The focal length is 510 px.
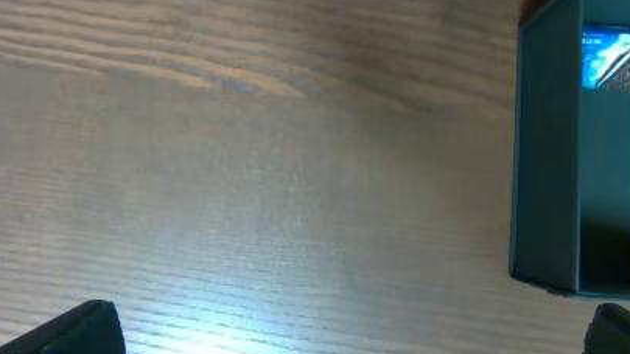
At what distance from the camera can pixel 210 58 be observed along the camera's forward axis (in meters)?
0.351

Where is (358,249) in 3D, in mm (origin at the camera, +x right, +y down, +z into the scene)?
(30, 49, 344)

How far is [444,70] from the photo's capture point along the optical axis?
35.2cm

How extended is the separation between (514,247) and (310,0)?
22.4cm

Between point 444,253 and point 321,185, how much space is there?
9.6cm

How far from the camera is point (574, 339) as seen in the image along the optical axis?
1.121 feet

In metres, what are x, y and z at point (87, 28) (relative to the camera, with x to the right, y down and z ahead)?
(-0.155, -0.102, 0.351)

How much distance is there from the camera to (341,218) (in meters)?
0.345

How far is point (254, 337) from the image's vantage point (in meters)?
0.340

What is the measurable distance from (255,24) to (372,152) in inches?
4.80

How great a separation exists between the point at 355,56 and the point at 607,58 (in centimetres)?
16.5

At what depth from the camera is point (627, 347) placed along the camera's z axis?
0.080 m

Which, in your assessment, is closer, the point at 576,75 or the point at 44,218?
the point at 576,75

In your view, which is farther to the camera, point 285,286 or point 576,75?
point 285,286

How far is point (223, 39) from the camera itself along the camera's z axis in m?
0.352

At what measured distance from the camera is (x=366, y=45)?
35.3cm

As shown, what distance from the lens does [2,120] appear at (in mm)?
347

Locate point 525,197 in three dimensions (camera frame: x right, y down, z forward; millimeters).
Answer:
(139, 14, 327)

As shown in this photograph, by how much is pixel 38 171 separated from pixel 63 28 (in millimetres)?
99

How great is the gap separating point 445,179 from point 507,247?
0.210ft
